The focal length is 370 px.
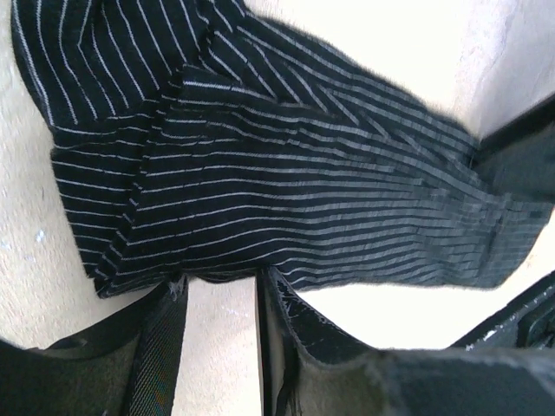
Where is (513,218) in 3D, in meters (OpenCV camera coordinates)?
(0.152, 0.007, 0.252)

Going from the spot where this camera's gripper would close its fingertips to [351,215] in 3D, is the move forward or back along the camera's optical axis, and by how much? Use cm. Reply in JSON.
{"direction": "forward", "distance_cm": 3.7}

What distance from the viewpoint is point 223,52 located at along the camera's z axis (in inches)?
4.94

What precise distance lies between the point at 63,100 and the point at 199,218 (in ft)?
0.202

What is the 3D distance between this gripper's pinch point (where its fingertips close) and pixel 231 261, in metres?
0.011

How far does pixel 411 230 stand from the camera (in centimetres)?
21.2

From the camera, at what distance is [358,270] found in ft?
0.671

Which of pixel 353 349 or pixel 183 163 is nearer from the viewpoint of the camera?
pixel 353 349

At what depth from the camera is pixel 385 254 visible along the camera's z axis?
210 millimetres

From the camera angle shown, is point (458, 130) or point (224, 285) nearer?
point (224, 285)

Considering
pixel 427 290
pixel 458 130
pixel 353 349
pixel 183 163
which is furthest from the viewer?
pixel 427 290

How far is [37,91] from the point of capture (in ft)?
0.326

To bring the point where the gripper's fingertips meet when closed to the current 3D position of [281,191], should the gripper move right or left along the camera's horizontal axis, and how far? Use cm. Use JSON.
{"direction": "right", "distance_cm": 2.1}

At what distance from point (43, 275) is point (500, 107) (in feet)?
0.816

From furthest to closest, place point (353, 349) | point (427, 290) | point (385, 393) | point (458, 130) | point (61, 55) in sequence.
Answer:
point (427, 290), point (458, 130), point (61, 55), point (353, 349), point (385, 393)

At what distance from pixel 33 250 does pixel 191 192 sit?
0.184 ft

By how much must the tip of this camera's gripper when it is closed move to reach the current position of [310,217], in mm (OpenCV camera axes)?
(34, -22, 23)

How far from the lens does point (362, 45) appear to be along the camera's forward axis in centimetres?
15.7

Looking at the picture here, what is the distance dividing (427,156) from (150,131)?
5.42 inches

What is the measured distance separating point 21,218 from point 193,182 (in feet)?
0.188

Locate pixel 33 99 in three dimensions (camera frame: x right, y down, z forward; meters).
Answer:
(-0.070, -0.031, 0.101)

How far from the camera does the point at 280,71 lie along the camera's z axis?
13.9 cm

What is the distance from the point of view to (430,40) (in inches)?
6.97

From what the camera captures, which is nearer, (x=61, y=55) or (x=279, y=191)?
(x=61, y=55)

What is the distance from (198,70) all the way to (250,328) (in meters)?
0.120

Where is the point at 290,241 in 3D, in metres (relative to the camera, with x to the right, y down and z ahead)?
(0.006, 0.015, 0.172)

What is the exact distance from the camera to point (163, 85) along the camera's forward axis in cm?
11.8
